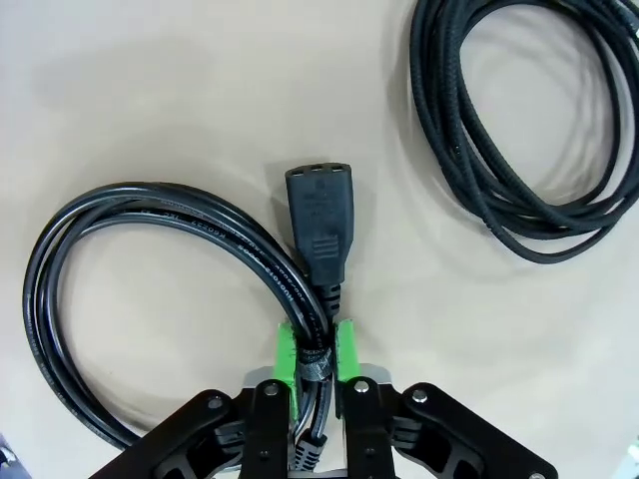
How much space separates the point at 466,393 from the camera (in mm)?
176

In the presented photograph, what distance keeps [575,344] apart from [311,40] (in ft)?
0.714

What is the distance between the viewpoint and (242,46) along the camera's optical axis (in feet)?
0.395

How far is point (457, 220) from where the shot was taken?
147 mm

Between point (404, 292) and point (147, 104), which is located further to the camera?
point (404, 292)

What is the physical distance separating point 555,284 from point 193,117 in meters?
0.189

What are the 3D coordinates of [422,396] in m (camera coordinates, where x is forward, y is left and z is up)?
(0.098, -0.031, -0.045)

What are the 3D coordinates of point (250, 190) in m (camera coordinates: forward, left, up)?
(0.137, 0.027, 0.021)

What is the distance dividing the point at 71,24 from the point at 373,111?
13.7cm

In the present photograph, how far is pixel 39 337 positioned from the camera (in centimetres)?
13.7

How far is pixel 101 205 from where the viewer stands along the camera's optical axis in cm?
12.6

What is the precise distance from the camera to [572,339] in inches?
6.85

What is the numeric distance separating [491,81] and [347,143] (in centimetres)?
6.9

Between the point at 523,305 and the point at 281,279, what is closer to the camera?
the point at 281,279

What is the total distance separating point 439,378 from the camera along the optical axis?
171 mm

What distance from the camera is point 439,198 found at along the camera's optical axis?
0.470 feet

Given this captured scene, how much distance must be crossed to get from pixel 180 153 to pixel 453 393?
17.7 cm

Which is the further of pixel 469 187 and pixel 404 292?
pixel 404 292

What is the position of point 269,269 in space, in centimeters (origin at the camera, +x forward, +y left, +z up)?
(13.2, 1.8, -0.9)

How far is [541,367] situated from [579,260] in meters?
0.067

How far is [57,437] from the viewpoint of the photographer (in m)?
0.172
